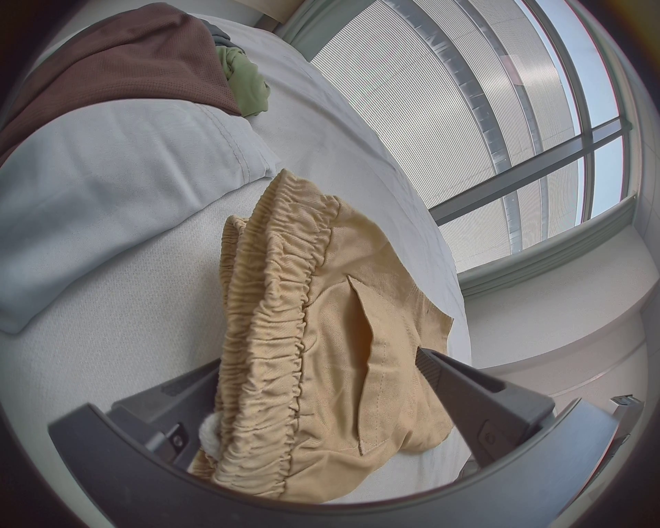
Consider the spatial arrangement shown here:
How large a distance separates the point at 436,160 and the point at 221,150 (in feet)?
4.319

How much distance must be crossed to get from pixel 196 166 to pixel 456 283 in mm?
1231

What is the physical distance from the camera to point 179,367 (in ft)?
0.226

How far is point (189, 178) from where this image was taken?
89 millimetres

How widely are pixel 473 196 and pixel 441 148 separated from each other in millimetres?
444

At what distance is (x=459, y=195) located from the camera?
112.4 centimetres

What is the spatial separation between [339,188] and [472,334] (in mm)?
2013

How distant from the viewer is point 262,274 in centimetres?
6.7

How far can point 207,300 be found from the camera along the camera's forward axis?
0.308 feet

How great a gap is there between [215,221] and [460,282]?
1.929 meters

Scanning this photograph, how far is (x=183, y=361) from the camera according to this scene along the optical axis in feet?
0.235

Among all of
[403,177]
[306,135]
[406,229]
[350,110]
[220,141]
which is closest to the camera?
[220,141]

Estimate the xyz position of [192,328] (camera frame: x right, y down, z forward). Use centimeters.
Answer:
(-7.8, 3.6, 8.2)

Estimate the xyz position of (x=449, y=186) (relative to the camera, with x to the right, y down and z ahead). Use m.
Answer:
(0.875, -0.571, 1.090)

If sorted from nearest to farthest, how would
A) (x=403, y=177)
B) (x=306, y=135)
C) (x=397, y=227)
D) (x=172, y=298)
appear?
(x=172, y=298) < (x=306, y=135) < (x=397, y=227) < (x=403, y=177)

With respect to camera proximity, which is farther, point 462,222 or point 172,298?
point 462,222

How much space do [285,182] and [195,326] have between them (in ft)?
0.302

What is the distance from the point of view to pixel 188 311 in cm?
8.4

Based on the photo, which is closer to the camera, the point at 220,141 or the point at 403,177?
the point at 220,141

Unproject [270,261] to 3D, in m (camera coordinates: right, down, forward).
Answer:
(-0.022, -0.001, 0.065)

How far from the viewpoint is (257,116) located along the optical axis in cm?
17.9

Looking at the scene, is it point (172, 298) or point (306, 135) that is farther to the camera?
point (306, 135)

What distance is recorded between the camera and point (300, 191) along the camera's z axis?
74 mm
